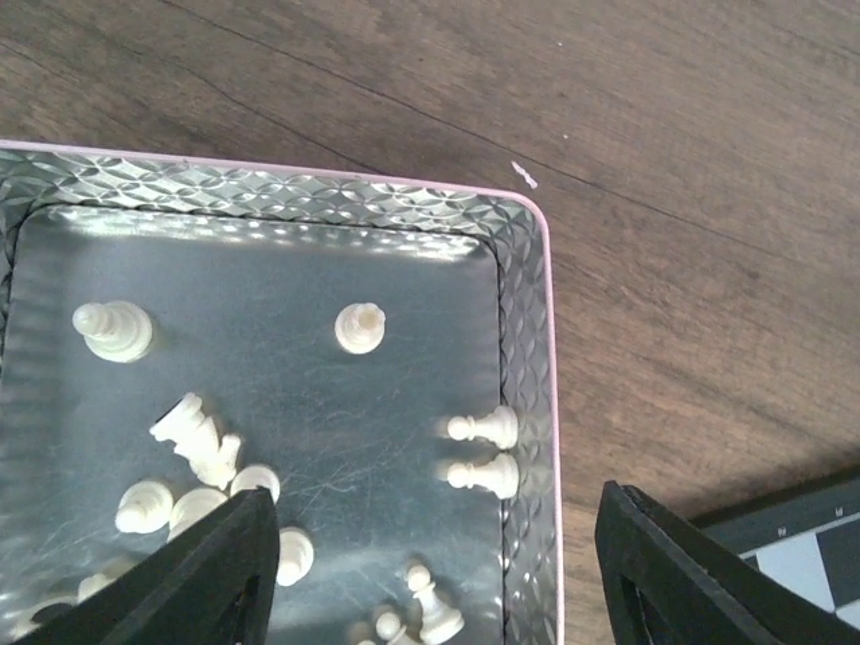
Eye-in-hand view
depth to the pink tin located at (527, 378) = 18.4 centimeters
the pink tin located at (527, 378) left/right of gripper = right
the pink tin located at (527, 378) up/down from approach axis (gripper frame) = down 2.2 centimeters
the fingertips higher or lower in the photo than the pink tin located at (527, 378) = lower
